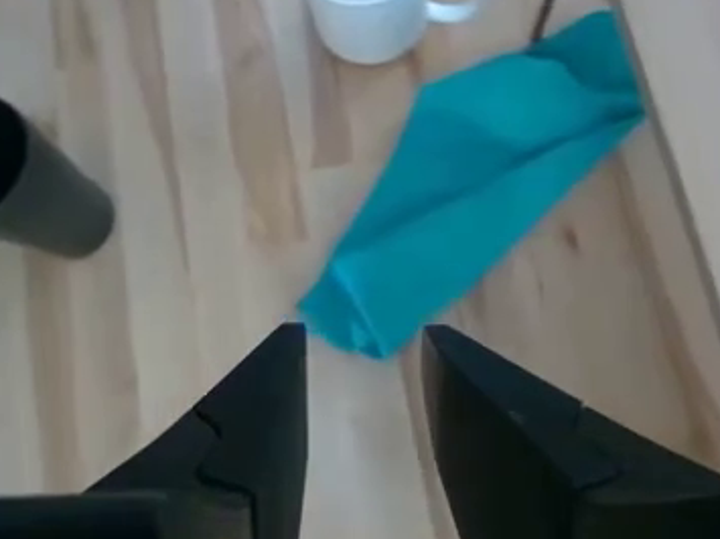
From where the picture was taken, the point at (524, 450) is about 0.074 metres away.
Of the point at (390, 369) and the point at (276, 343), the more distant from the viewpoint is the point at (390, 369).
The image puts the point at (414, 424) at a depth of 0.433 metres.
